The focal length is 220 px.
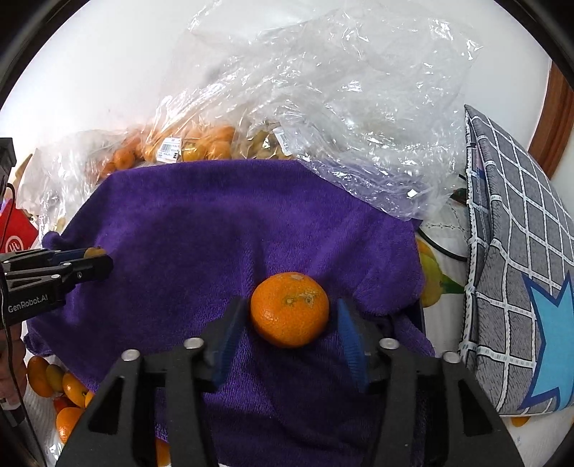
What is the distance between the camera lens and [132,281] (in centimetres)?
14.7

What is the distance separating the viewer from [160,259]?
0.527ft

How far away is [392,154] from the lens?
0.16m

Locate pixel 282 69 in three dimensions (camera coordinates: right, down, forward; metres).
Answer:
(-0.011, -0.204, 0.200)

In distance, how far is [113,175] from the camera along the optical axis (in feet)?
0.68

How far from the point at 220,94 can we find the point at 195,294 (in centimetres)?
26.6

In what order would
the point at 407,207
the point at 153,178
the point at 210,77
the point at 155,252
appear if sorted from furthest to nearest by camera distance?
the point at 210,77 > the point at 153,178 > the point at 155,252 > the point at 407,207

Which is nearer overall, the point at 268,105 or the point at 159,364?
the point at 159,364

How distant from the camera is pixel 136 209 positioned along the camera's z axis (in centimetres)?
20.5

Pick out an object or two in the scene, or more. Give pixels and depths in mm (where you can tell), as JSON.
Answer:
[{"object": "blue star", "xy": [555, 335]}, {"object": "orange mandarin", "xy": [290, 309], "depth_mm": 103}]

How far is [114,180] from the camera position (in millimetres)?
206

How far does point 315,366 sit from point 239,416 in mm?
52

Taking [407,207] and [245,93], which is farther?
[245,93]

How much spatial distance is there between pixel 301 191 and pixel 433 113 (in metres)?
0.13

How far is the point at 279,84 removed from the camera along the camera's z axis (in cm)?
20.6

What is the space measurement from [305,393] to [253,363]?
3.3cm

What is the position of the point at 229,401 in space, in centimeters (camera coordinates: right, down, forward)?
(-3.4, 8.6, 9.6)

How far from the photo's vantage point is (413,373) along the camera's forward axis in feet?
0.18
